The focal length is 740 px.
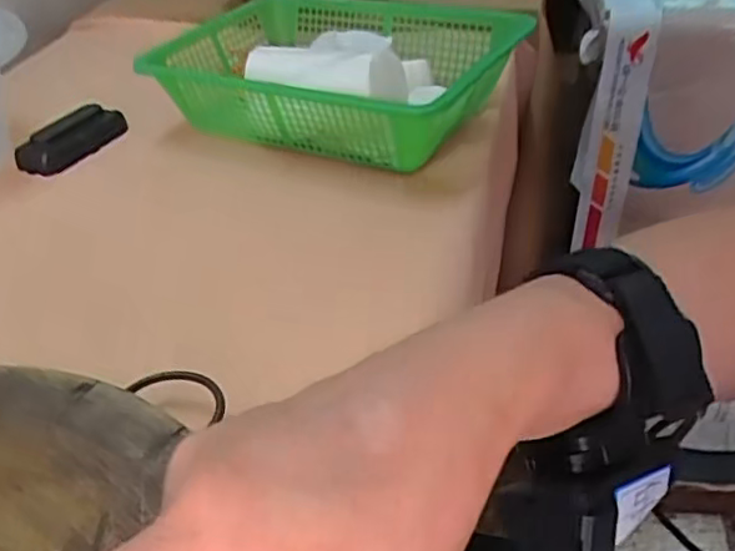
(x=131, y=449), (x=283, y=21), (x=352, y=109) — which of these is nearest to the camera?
(x=131, y=449)

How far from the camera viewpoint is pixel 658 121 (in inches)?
29.80

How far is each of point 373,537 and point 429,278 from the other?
0.431m

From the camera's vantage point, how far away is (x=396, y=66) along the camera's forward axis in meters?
0.650

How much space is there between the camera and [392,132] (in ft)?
1.883

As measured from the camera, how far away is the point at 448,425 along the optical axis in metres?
0.182

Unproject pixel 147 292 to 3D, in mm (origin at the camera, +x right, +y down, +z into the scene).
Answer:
(-177, 14, 584)

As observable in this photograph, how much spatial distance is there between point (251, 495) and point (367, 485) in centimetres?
2.7

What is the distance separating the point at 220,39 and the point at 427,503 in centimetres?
66.7

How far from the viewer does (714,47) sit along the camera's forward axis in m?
0.715

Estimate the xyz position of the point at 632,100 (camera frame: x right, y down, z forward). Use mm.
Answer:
(259, -171, 750)

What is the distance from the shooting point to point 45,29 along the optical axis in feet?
4.327

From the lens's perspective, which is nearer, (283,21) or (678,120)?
(678,120)

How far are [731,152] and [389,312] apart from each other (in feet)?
1.366

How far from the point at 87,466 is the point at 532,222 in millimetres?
798

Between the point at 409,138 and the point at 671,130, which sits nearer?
the point at 409,138

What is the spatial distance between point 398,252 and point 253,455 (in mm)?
409

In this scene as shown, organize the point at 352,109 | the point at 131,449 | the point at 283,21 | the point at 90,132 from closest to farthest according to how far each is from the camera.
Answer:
1. the point at 131,449
2. the point at 352,109
3. the point at 90,132
4. the point at 283,21

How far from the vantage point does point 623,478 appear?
0.834 ft

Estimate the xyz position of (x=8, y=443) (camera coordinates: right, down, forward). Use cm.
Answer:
(-17.1, 8.0, 33.8)

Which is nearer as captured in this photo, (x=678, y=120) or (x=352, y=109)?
(x=352, y=109)

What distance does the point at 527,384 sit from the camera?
0.198 m

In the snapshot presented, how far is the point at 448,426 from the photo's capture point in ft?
0.597
